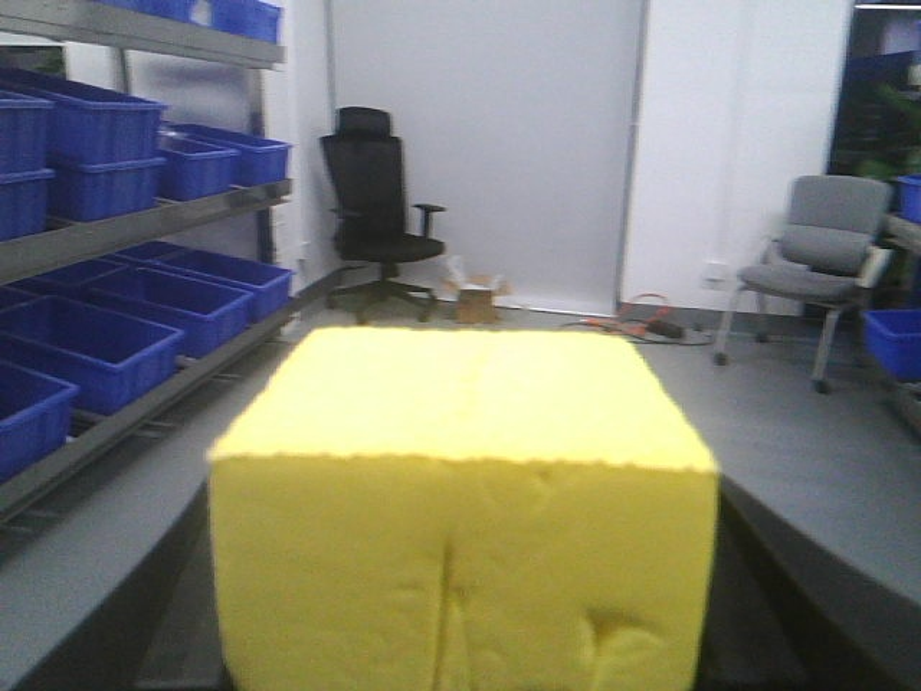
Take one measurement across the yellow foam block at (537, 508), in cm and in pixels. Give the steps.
Actual span: about 5.2 cm
Opposite edges: (209, 508), (715, 508)
Span in the image = 715 - 209 = 506 px
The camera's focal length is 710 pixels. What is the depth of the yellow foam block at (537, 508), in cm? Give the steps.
Depth = focal length * actual span / span in the image = 710 * 5.2 / 506 = 7.3 cm
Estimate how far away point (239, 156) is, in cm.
270.0
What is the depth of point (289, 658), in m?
0.077
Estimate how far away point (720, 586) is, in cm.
9.1
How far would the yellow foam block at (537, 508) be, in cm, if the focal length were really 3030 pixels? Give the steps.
Depth = focal length * actual span / span in the image = 3030 * 5.2 / 506 = 31.1 cm
